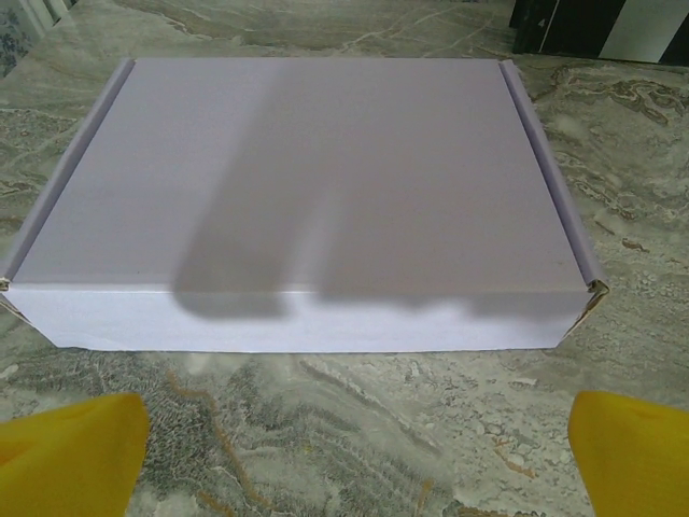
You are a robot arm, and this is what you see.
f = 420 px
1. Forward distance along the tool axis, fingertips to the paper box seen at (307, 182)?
9.2 centimeters ahead.
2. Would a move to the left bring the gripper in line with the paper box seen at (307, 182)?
yes
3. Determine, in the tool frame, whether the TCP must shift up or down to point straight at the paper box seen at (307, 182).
Shift up.
